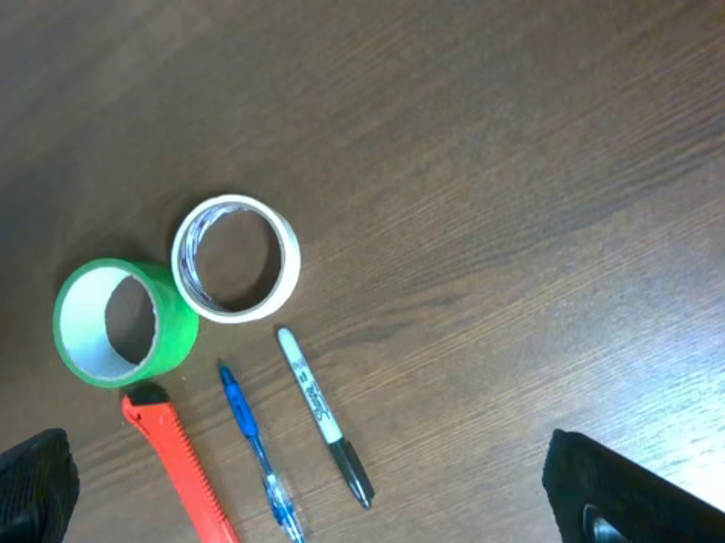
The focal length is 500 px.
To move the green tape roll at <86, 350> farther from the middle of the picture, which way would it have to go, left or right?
Left.
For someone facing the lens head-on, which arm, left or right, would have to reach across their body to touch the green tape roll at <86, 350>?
Left.
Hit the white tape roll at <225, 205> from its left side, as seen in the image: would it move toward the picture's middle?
Yes.
